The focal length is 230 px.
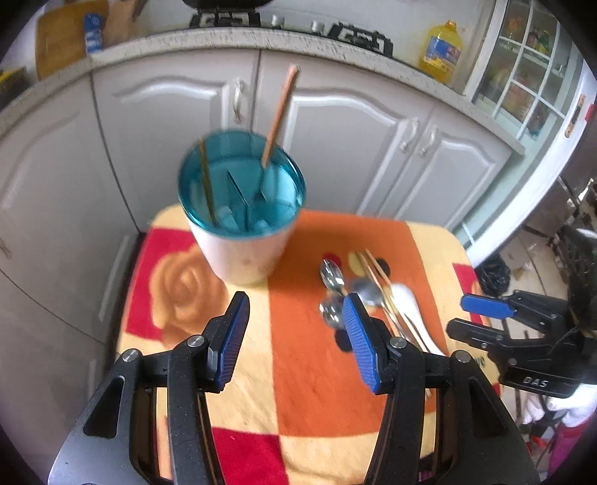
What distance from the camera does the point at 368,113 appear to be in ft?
1.556

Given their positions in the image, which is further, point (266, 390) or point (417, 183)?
point (417, 183)

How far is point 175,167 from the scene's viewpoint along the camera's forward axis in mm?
569

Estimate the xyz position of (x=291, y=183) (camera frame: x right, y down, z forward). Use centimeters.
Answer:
(-0.3, -6.2, 22.9)

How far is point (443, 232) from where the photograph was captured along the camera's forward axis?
41.3cm

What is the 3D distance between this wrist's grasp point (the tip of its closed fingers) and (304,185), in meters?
0.129

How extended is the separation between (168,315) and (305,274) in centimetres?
18.1

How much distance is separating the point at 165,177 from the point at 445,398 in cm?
73.9

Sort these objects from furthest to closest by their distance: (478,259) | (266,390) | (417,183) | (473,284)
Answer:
(478,259) > (417,183) > (473,284) > (266,390)

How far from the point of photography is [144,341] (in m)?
0.204

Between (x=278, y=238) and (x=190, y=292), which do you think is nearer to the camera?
(x=278, y=238)

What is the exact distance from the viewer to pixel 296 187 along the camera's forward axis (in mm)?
222

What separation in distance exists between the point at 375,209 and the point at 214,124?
57.6 cm

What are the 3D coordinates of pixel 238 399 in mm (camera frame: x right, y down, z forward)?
(-59, 159, 193)

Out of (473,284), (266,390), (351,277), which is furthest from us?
(473,284)

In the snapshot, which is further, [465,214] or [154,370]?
[465,214]

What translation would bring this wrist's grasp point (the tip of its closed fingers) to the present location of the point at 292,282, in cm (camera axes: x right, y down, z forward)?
(-0.3, 1.4, 15.9)

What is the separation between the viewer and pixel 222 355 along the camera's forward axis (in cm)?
7.3

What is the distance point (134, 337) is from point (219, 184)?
0.674 ft

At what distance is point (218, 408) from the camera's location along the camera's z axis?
0.595 ft

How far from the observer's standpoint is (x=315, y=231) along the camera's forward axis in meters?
0.347

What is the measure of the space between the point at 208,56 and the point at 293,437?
64.0 cm

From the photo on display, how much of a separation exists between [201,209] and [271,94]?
373 millimetres

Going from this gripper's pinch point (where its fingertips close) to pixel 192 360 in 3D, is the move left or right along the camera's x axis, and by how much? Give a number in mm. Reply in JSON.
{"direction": "left", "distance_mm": 35}

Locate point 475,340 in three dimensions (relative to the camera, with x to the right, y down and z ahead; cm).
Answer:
(13.7, 7.3, 12.3)

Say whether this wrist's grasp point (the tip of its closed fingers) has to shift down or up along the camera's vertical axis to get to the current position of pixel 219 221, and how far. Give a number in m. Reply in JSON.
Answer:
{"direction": "up", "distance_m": 0.061}

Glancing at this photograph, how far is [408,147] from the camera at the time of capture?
1.800ft
